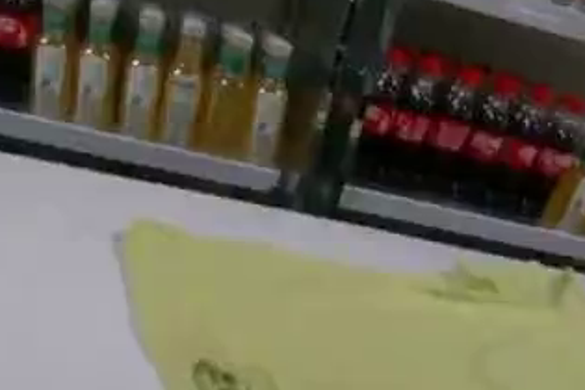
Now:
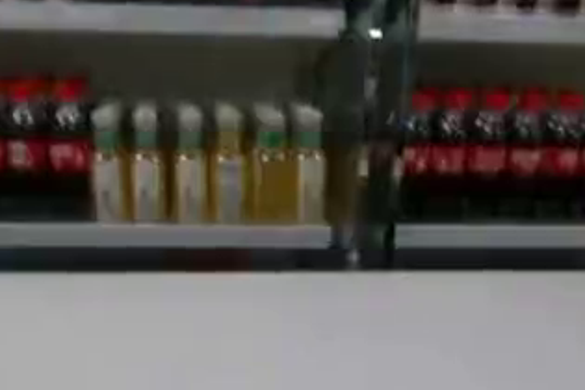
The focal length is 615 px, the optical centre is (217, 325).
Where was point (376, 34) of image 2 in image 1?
out of view
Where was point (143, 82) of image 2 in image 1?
out of view
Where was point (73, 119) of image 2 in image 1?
out of view
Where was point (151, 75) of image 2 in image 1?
out of view
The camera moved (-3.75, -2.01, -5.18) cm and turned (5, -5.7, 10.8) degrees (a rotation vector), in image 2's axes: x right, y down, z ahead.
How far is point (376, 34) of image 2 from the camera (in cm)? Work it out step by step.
Match in image 1: out of view, so can't triangulate
Depth ~ 92.8 cm
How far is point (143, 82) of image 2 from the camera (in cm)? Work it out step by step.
Match in image 1: out of view, so can't triangulate
Depth ~ 129.1 cm
